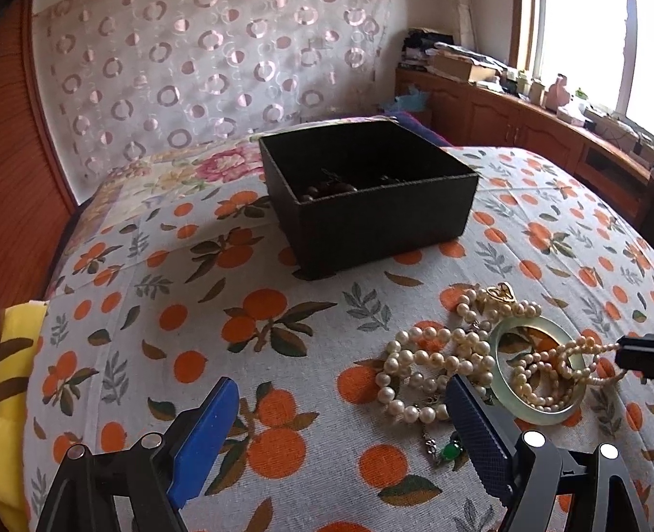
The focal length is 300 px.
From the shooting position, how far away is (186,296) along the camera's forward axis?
7.26 inches

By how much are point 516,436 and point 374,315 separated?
4.31 inches

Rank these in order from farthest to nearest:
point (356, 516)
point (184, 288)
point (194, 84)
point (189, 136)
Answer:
point (189, 136) → point (194, 84) → point (184, 288) → point (356, 516)

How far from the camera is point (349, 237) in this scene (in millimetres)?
174

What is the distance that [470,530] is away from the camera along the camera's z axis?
3.02 inches

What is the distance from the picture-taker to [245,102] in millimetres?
1720

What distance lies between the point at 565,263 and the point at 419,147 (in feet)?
0.525

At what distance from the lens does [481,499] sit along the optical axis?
86 millimetres

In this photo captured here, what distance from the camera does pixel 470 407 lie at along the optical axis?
82 mm

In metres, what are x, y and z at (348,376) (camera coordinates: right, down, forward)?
(0.011, 0.054, 0.140)

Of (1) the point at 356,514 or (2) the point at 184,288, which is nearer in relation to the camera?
(1) the point at 356,514

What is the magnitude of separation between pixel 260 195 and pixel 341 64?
6.500 feet

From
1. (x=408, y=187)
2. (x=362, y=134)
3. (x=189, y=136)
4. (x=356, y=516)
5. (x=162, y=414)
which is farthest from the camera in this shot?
(x=189, y=136)

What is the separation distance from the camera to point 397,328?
6.26 inches

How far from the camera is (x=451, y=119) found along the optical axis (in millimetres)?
1574

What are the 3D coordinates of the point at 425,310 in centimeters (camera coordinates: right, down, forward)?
(5.8, 2.6, 16.7)

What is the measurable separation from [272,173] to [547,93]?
1.726 meters

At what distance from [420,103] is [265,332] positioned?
6.449ft

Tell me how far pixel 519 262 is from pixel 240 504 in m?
0.237

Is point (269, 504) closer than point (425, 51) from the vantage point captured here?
Yes

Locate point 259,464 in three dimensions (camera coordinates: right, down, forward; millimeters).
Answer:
(-32, 87, 108)

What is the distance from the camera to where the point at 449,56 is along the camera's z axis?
1350mm
